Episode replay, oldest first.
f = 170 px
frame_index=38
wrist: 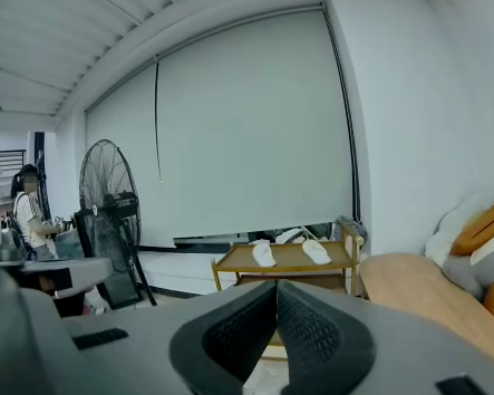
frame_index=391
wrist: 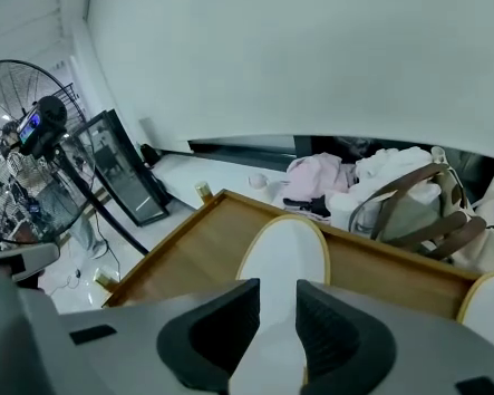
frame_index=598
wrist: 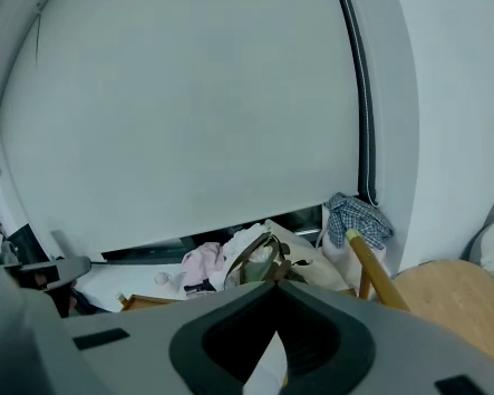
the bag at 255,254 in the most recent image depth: 60.9 centimetres
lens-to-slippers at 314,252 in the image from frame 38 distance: 72.9 centimetres
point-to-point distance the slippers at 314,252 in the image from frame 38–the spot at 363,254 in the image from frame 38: 55.5 centimetres
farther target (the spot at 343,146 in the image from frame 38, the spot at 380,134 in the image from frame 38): the spot at 343,146 in the image from frame 38
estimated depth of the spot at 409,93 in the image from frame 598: 25.1 centimetres
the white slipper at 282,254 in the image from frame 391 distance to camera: 18.3 centimetres
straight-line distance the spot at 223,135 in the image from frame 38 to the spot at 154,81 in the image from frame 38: 106.5 centimetres
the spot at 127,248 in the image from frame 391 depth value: 148.0 centimetres
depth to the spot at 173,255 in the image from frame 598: 104.0 centimetres
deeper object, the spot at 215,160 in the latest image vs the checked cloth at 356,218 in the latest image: the spot at 215,160 in the latest image
